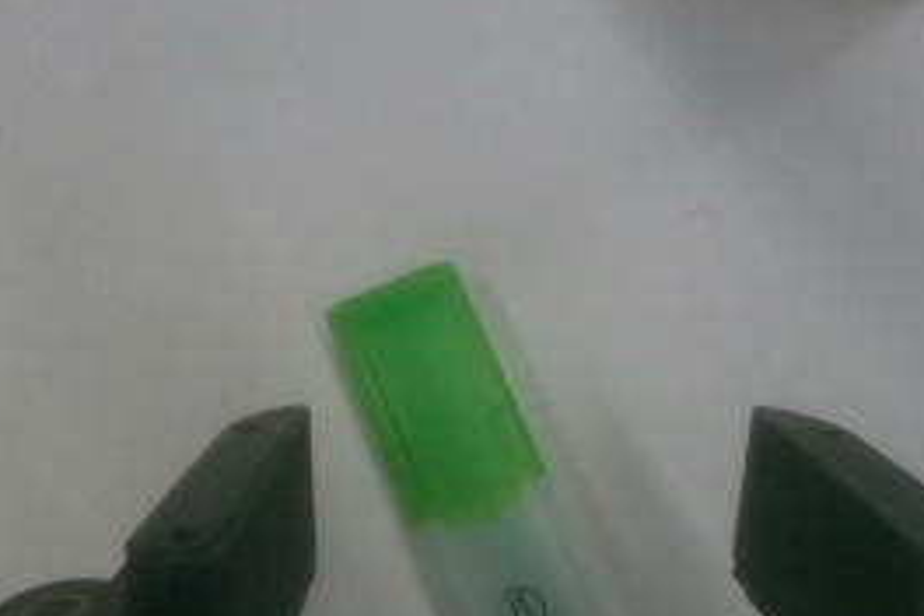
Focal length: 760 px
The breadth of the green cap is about 2.4 cm.
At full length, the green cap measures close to 4.1 cm.
